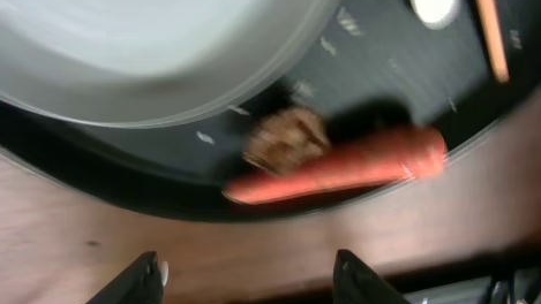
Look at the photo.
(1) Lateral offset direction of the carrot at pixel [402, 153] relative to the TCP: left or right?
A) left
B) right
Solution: B) right
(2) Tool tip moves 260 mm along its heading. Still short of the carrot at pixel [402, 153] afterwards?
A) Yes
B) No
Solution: B) No
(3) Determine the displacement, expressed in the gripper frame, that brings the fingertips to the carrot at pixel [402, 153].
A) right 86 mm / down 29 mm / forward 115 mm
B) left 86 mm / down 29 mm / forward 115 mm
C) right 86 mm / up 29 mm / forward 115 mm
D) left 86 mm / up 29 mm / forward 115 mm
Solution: A) right 86 mm / down 29 mm / forward 115 mm
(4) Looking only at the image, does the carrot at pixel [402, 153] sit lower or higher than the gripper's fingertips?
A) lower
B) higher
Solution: B) higher
